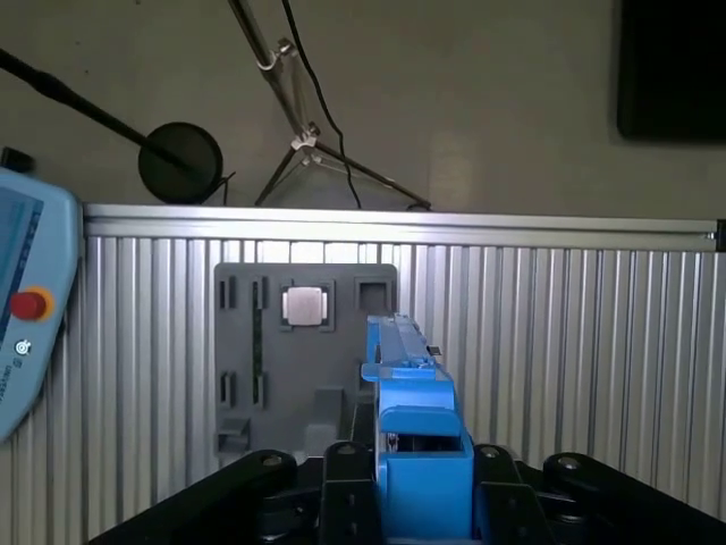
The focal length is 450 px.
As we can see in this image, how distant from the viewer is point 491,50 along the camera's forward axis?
134.7 cm

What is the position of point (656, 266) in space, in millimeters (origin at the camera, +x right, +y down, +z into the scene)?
(350, -15, 531)

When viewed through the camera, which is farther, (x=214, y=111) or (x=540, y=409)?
(x=214, y=111)

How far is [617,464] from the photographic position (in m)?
0.530

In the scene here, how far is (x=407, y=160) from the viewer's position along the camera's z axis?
1328 millimetres

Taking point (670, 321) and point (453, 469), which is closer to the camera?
point (453, 469)

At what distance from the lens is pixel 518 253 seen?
20.73 inches

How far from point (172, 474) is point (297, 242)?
0.302m

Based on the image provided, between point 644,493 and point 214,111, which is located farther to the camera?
point 214,111

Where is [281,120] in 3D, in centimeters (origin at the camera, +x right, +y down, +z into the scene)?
(-23.1, -45.2, 128.4)

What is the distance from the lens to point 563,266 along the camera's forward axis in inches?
20.81

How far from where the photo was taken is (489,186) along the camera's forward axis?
134.0cm

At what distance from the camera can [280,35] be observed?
1.307 metres

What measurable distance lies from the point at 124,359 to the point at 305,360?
20.6 cm

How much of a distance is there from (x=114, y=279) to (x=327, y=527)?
1.676 ft

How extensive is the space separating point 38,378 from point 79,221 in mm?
174

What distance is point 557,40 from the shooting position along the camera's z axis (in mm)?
1356
